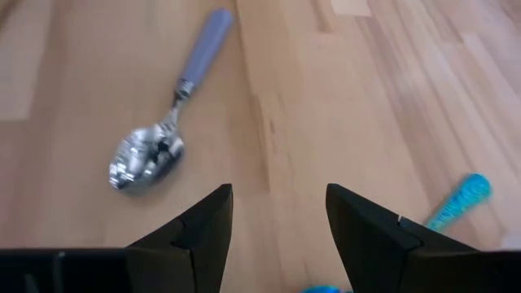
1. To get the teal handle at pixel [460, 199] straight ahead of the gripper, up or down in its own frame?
down
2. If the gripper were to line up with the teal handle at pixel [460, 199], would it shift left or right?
right
